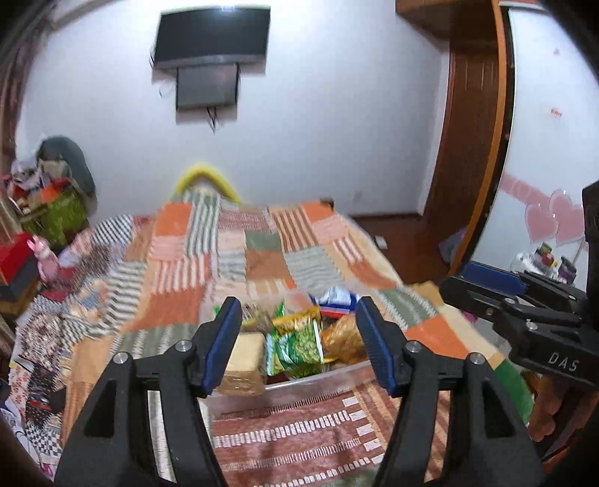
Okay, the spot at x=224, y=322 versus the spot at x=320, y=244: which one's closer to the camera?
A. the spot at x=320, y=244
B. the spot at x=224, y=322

B

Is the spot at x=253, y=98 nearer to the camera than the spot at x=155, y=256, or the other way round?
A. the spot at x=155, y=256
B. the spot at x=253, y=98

A

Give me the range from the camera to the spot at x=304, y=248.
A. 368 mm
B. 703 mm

B

